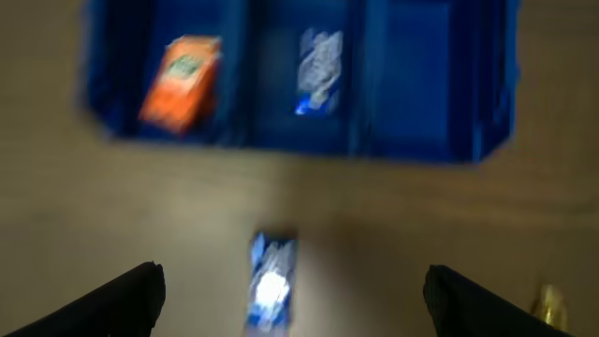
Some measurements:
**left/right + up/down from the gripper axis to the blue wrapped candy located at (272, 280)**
Shift 2.3 centimetres left and 12.9 centimetres down.

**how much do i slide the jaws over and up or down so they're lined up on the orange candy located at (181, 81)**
Adjust 9.6 centimetres left and 2.1 centimetres up.

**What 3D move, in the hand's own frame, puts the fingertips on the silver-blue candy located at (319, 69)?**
Shift 1.5 centimetres right, 2.6 centimetres up and 20.3 centimetres forward.

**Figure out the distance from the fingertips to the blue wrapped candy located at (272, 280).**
approx 17.0 centimetres

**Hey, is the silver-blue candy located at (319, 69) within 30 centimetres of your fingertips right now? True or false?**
true

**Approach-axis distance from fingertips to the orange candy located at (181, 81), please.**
Looks like 17.3 centimetres.

